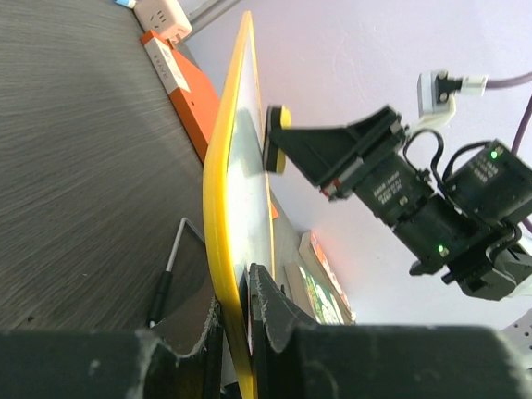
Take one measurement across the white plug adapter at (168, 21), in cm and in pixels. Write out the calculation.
Physical span ≈ 7.2 cm
Edges: (139, 21), (188, 21)
Span in the image = 188 - 139 = 49 px
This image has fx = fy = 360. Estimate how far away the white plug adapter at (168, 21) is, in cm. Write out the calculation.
Depth = focal length × physical span / span in the image = 360 × 7.2 / 49 = 52.9 cm
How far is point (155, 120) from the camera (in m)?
0.44
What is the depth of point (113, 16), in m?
0.47
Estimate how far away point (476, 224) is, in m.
0.32
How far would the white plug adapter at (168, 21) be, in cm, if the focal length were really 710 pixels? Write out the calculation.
Depth = focal length × physical span / span in the image = 710 × 7.2 / 49 = 104.3 cm
